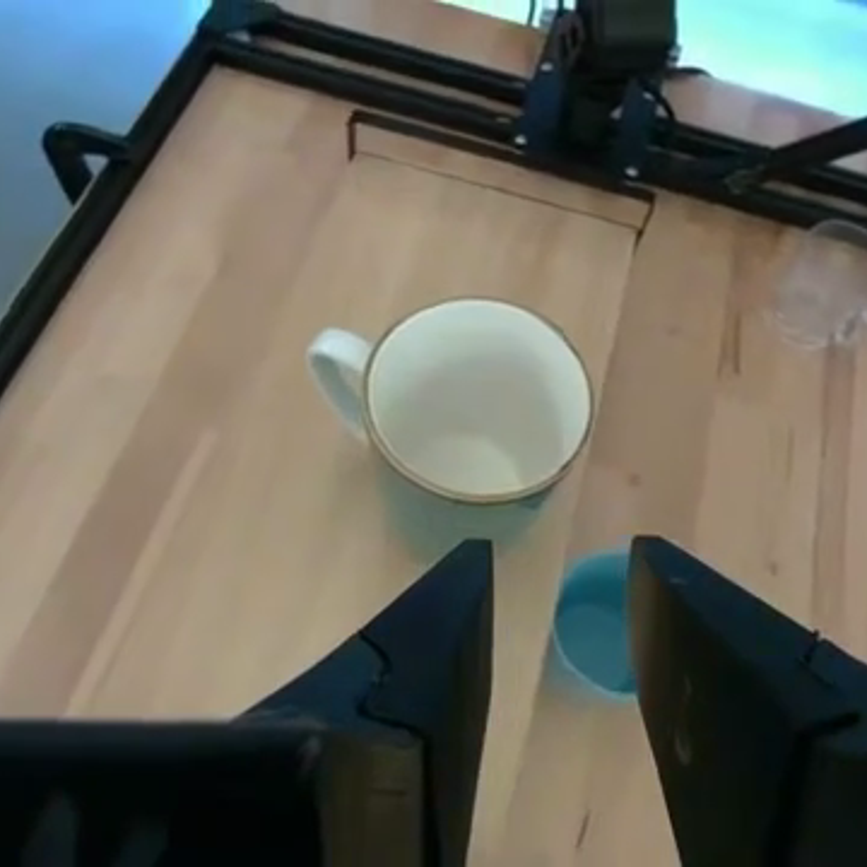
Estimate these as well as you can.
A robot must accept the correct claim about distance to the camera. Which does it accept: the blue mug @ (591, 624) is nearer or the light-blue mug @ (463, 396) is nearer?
the light-blue mug is nearer
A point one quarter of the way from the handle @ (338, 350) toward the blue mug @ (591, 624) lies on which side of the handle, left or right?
right
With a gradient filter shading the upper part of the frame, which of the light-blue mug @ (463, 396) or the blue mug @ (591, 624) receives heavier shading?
the light-blue mug
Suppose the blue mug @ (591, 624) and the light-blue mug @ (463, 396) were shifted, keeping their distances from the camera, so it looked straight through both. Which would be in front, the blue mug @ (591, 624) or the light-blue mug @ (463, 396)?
the light-blue mug
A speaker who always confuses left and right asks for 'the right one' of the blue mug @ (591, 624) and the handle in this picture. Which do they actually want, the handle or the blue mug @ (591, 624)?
the handle
